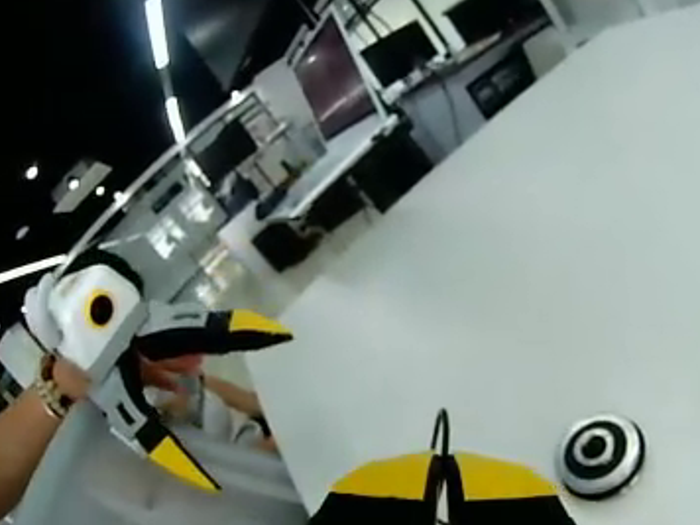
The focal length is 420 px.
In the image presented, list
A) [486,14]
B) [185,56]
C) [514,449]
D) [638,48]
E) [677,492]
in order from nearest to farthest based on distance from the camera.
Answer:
[677,492] → [514,449] → [638,48] → [486,14] → [185,56]

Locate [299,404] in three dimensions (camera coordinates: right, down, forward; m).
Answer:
(-0.054, 0.139, 0.397)

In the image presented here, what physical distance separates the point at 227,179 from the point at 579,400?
391.5cm

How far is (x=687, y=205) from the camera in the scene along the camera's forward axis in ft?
0.763

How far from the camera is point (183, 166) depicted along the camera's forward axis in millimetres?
4822

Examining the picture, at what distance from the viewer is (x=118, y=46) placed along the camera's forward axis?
9.316 ft

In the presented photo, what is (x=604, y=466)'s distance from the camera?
139mm

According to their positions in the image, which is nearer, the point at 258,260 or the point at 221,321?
the point at 221,321

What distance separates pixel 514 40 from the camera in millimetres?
1903

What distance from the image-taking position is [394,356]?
0.353 meters

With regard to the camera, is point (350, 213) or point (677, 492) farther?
point (350, 213)

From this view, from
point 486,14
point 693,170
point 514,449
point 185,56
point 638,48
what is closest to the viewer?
point 514,449

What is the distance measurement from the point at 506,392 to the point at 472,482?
17.7cm

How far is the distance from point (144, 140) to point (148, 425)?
5443 mm

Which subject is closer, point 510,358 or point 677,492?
point 677,492

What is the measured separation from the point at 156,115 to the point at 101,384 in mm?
5085

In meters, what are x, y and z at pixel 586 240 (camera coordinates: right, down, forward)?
(0.187, -0.017, 0.292)

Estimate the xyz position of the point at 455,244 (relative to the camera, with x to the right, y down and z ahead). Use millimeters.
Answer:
(113, -19, 438)

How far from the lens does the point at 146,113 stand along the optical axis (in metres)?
4.266

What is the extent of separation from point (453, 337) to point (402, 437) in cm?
9.3

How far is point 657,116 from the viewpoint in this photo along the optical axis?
34.9 centimetres

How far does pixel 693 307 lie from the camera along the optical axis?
0.176 m

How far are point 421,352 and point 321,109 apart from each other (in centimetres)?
73.5
